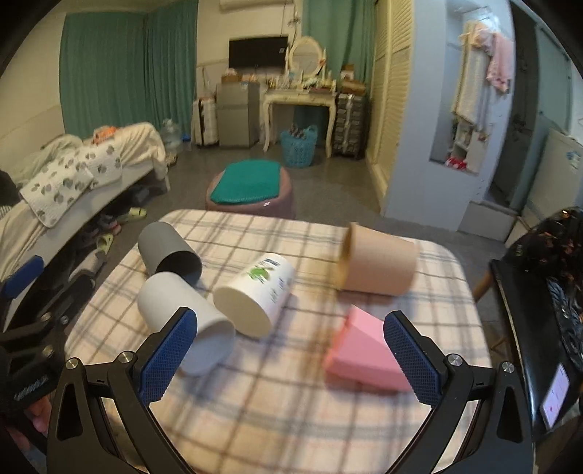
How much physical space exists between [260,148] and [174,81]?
186.1 centimetres

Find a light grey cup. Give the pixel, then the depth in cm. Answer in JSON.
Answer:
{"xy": [165, 302], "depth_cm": 18.5}

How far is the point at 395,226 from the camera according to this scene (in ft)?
4.373

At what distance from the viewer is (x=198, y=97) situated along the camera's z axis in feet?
7.967

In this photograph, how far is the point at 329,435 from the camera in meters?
0.152

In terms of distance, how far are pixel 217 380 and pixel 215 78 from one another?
126.62 inches

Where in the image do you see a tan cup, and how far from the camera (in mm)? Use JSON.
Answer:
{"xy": [379, 264], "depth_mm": 237}

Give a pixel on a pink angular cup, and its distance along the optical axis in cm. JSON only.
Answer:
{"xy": [364, 354], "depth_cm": 16.7}

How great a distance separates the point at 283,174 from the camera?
2.302 ft

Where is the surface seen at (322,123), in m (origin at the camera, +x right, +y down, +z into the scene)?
(0.349, -1.374, 2.250)

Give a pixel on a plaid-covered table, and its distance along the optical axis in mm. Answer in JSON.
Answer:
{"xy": [299, 408], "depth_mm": 175}

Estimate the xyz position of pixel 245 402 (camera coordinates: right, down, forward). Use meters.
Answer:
(-0.046, 0.153, 0.178)

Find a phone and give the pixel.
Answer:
(554,397)

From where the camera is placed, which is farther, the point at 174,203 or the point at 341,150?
the point at 341,150

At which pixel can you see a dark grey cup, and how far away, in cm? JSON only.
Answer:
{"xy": [166, 252], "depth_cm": 23.9}

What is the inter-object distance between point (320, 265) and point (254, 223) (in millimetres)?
151

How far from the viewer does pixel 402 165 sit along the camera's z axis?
1.130 metres

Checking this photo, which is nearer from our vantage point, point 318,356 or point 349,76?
point 318,356

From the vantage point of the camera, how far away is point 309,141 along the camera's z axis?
5.955 feet

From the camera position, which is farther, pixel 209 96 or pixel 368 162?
pixel 209 96

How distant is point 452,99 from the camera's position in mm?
815

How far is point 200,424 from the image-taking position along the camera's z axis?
15.3cm

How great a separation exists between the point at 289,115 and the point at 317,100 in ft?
1.568
